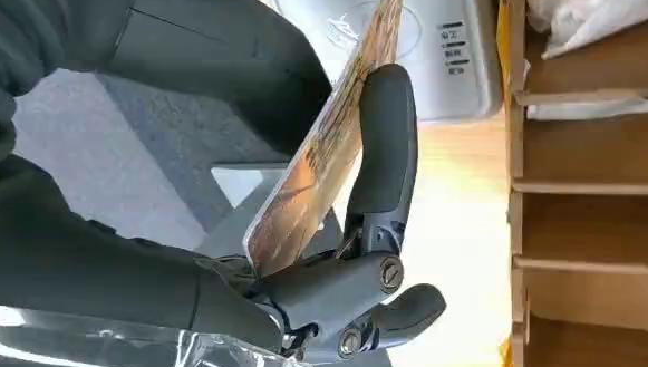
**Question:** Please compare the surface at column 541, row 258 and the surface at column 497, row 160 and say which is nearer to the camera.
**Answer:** surface at column 541, row 258

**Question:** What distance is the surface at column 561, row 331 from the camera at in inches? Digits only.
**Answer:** 8.2

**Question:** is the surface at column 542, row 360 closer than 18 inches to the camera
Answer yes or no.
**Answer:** Yes

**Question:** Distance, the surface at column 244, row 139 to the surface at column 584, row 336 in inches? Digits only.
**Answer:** 50.1

